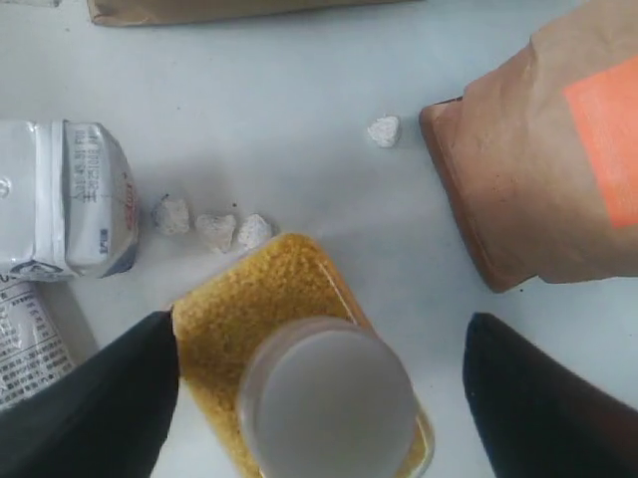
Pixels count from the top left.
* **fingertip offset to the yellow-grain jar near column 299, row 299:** 0.6 cm left, 0.6 cm up and 1.3 cm forward
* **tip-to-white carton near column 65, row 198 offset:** 7.7 cm left, 2.5 cm up and 3.9 cm forward
